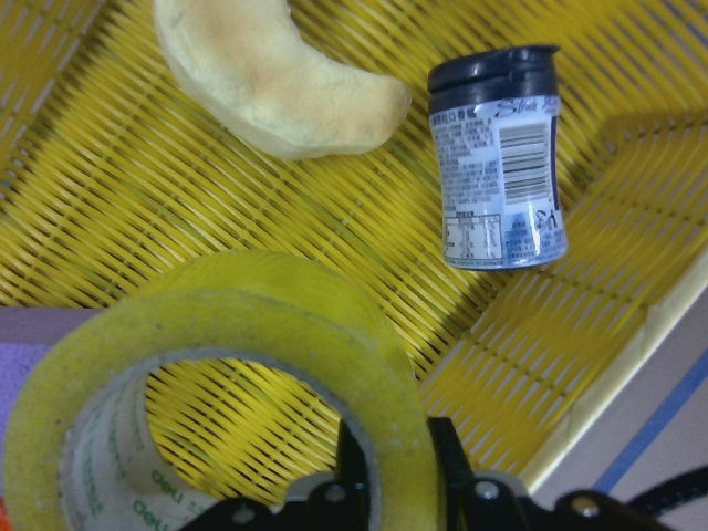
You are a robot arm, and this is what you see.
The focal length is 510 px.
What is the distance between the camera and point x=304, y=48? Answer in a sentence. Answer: The z-distance from the camera to point x=304, y=48 is 19.2cm.
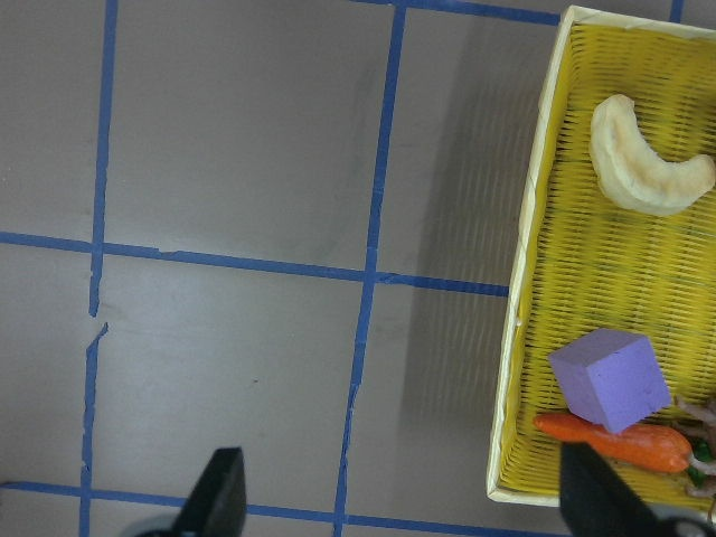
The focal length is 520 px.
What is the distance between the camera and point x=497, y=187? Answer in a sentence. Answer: The z-distance from the camera to point x=497, y=187 is 45.8cm.
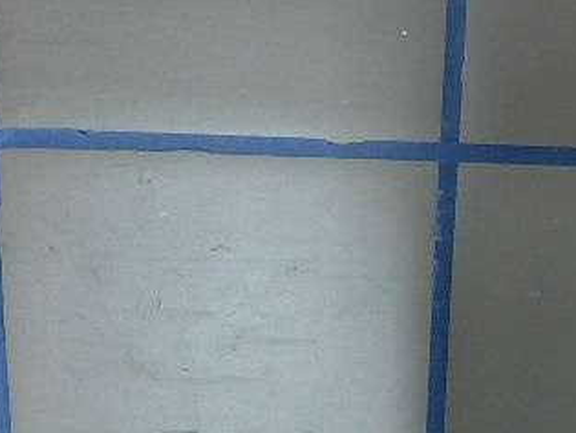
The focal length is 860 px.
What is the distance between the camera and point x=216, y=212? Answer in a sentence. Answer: The z-distance from the camera to point x=216, y=212 is 45.9cm.
